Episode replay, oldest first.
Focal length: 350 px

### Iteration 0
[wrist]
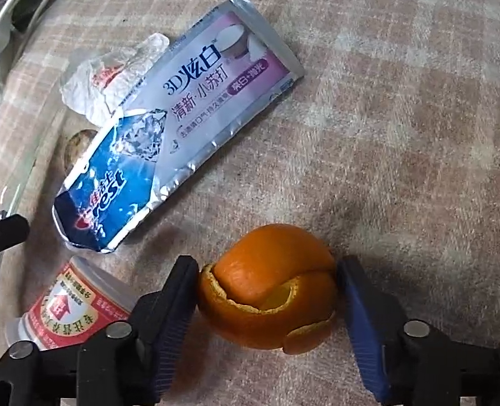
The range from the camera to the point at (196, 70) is 157 mm.

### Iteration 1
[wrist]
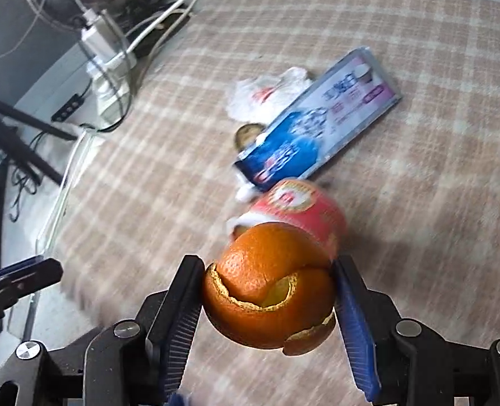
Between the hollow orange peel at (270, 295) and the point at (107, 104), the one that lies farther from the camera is the point at (107, 104).
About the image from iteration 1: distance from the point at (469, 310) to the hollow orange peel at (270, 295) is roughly 140 mm
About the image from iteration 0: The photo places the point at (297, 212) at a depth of 147 mm.
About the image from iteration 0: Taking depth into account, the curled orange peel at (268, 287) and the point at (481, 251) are 80 mm apart.
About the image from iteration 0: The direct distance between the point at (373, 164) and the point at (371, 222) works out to 26 mm.
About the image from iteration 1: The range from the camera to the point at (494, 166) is 193 mm.
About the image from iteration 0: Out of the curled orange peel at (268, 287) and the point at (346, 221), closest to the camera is the curled orange peel at (268, 287).
